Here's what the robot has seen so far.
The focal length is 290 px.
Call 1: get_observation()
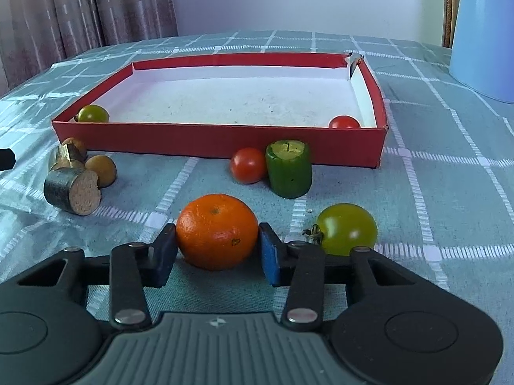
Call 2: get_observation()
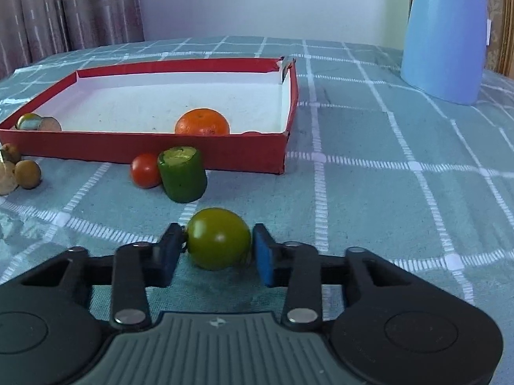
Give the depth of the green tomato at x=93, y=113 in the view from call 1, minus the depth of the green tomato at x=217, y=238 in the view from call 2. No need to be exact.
161 mm
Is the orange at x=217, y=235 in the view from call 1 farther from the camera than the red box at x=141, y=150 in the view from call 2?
nope
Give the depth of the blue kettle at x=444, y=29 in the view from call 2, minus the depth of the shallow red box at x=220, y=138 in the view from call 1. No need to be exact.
69 mm
